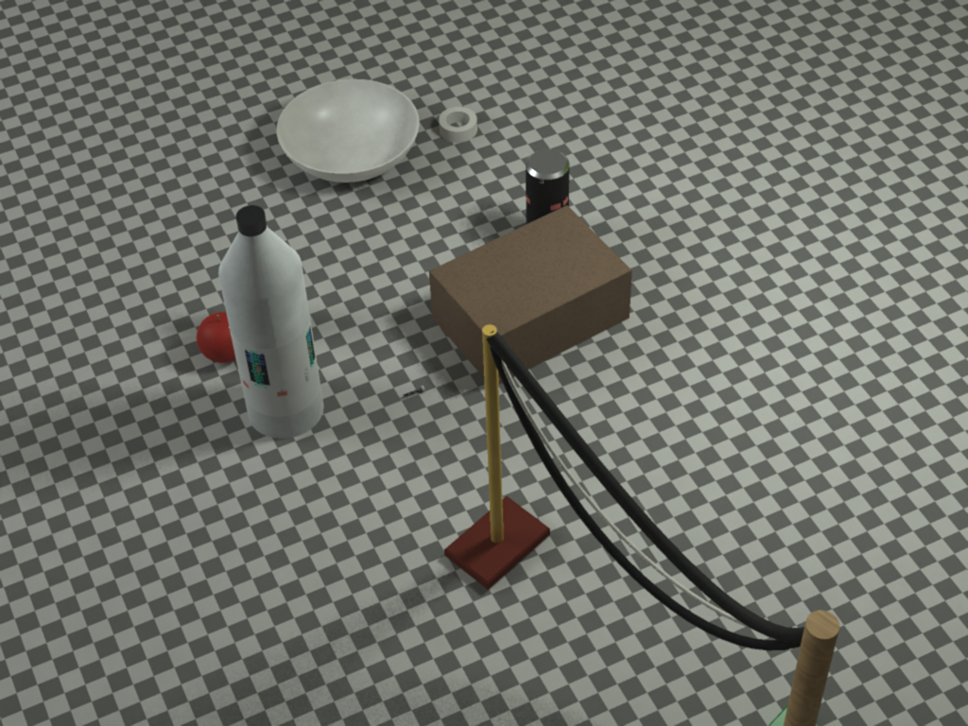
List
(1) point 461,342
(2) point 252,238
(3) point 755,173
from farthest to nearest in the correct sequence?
(3) point 755,173 → (1) point 461,342 → (2) point 252,238

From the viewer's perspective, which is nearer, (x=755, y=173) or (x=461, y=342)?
(x=461, y=342)

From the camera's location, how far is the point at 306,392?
188.5 centimetres

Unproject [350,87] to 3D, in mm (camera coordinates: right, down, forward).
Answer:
(-180, -371, 2261)

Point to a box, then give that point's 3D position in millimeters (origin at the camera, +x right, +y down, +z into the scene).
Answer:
[532,290], at (56, -84, 1949)

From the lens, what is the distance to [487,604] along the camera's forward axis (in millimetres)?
1768

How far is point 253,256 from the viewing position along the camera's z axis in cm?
173.1

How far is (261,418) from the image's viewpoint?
1.904 meters

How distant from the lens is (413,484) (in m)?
1.875

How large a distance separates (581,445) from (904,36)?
109.8 centimetres

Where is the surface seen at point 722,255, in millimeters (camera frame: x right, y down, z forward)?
(297, -134, 2095)

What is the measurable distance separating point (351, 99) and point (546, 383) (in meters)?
0.545

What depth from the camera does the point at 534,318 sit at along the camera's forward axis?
1.921 m

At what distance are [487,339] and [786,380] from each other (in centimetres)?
53.6

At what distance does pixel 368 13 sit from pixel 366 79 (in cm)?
22.0

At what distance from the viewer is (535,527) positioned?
181.3cm

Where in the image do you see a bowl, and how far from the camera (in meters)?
[348,129], 2.263 meters

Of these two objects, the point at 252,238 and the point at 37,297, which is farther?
the point at 37,297

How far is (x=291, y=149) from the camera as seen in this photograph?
2.206 metres
